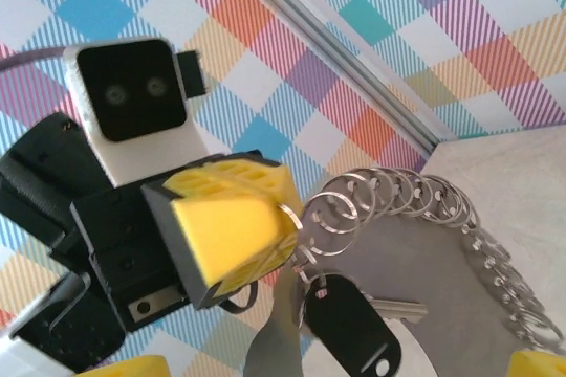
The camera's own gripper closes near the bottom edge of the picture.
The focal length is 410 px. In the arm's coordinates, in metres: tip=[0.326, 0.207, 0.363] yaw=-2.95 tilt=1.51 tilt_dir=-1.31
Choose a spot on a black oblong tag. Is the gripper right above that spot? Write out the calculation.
Black oblong tag: at (343, 319)
Going straight down, the gripper lands: below the image
Error right in the image ≈ -0.016 m
Error up in the image ≈ 0.042 m
Image right, in the arm's axes = (cos(yaw), sin(yaw)) = (cos(-2.95), sin(-2.95)) = (-0.982, -0.190)
Image up, in the arm's axes = (-sin(yaw), cos(yaw)) = (0.190, -0.982)
Move = error right × image right + error up × image up = -0.016 × (-0.982, -0.190) + 0.042 × (0.190, -0.982) = (0.024, -0.038) m
New position = tip + move = (0.326, 0.207) + (0.024, -0.038) = (0.350, 0.169) m
Distance to move = √(0.024² + (-0.038)²) = 0.045 m
Lined up (within 0.02 m)? 0.045 ≥ 0.02, so no
